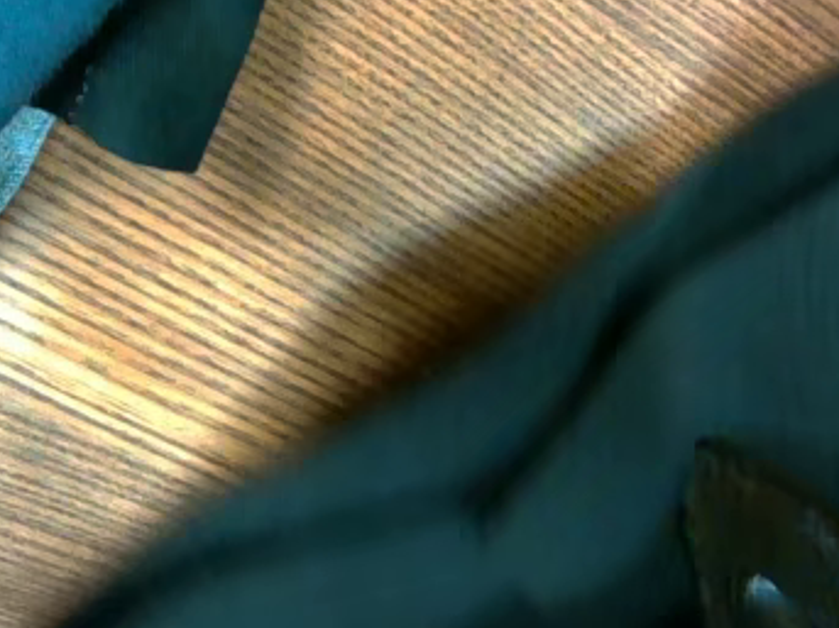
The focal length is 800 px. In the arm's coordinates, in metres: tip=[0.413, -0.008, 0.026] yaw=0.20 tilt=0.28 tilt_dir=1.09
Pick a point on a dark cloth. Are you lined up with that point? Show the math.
Dark cloth: pixel (827, 316)
Going straight down, the gripper lands at: (259, 347)
Gap right in the image ≈ 0.100 m
Gap up in the image ≈ 0.003 m
Image right, in the arm's axes = (cos(yaw), sin(yaw)) = (cos(0.20), sin(0.20)) = (0.980, 0.199)
Image up, in the arm's axes = (-sin(yaw), cos(yaw)) = (-0.199, 0.980)
Move = gap right * image right + gap up * image up = 0.100 * (0.980, 0.199) + 0.003 * (-0.199, 0.980) = (0.097, 0.023) m
Goal = tip + move = (0.413, -0.008) + (0.097, 0.023) = (0.510, 0.015) m
Length of the move = sqrt(0.097^2 + 0.023^2) = 0.100 m
Lined up (within 0.02 m)? 0.100 >= 0.02, so no
